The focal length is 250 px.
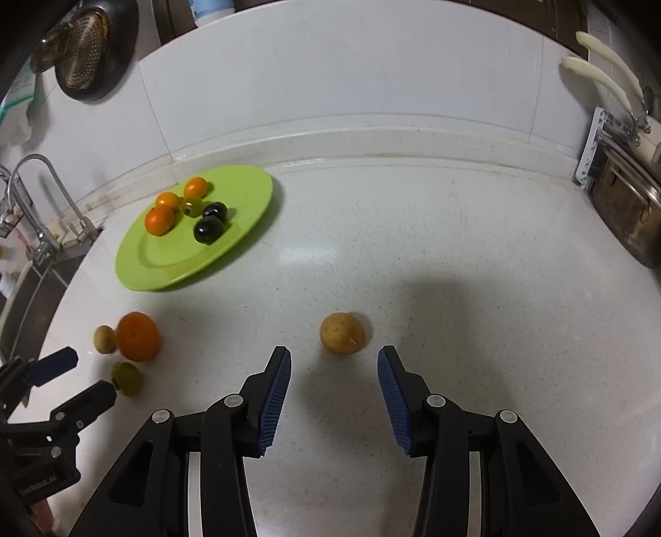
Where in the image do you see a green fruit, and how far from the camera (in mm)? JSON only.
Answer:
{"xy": [128, 378], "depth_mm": 135}

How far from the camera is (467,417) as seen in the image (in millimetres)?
70

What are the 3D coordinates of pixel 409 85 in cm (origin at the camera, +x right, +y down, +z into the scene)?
(9.6, -25.5, 24.2)

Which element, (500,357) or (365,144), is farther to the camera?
(365,144)

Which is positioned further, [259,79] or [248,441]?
[259,79]

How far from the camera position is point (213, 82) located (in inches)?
9.22

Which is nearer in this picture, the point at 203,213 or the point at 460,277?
the point at 460,277

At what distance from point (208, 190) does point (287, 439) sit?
0.315 m

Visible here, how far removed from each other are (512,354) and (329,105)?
34.0 cm

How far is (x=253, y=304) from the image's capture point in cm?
18.9

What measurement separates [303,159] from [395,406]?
1.101 feet

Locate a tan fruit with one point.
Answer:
(104, 339)

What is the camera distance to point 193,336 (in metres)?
0.175

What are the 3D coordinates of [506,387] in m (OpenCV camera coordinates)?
(0.112, 0.067, 0.128)

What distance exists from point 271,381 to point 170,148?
1.372 feet

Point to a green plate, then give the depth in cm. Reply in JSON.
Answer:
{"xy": [136, 269], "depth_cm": 21.6}

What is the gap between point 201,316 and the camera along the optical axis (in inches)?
7.35

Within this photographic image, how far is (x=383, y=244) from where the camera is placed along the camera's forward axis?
0.703 feet

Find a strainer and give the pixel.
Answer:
(83,54)

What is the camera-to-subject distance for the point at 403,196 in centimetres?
25.6

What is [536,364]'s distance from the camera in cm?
13.1
